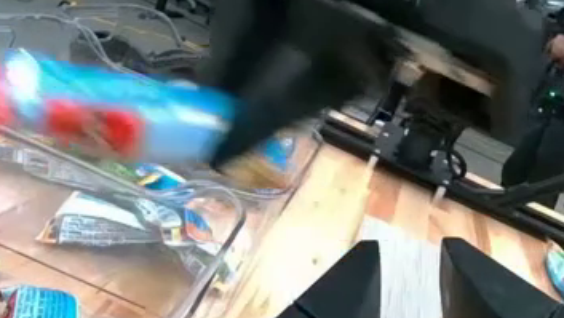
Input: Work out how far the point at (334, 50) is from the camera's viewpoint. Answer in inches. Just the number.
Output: 7.5
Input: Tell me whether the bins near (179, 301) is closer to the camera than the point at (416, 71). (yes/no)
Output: no
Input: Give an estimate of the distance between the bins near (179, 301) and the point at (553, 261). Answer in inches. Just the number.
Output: 18.6
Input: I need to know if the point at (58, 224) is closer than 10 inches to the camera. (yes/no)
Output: no
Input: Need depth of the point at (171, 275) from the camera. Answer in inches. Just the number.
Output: 14.8
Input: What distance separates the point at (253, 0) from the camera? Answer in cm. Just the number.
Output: 21.0
